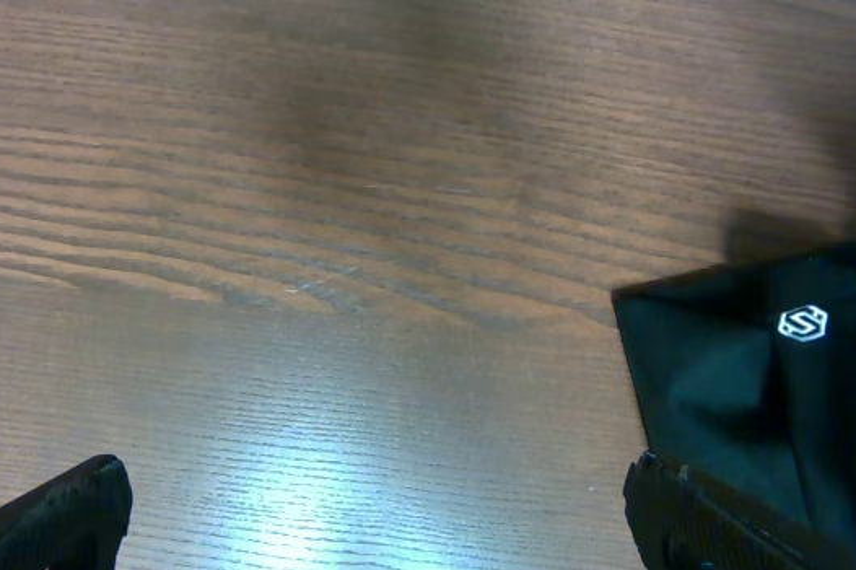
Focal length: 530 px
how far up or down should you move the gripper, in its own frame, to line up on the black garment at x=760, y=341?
It's 5.7 cm down in the gripper's frame.
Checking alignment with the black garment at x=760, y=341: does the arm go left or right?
The black garment at x=760, y=341? right.
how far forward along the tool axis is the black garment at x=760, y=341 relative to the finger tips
Estimated 14.3 cm.
